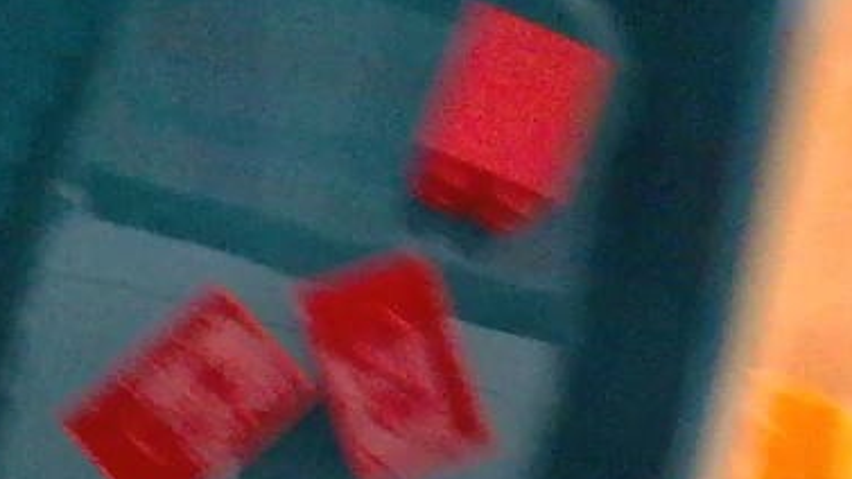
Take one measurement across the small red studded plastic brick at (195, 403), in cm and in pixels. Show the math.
Real size: about 4.7 cm
Edge pixels: (112, 478), (270, 337)
Size in the image = sqrt((270 - 112)^2 + (478 - 337)^2) = 212 px
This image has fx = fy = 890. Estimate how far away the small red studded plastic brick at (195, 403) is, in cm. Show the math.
Distance from the camera = focal length * real size / size in the image = 890 * 4.7 / 212 = 19.7 cm
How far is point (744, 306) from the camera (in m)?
0.17
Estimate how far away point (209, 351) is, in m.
0.20
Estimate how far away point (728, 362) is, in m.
0.17
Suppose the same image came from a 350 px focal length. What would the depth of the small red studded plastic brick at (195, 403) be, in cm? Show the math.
Distance from the camera = focal length * real size / size in the image = 350 * 4.7 / 212 = 7.8 cm
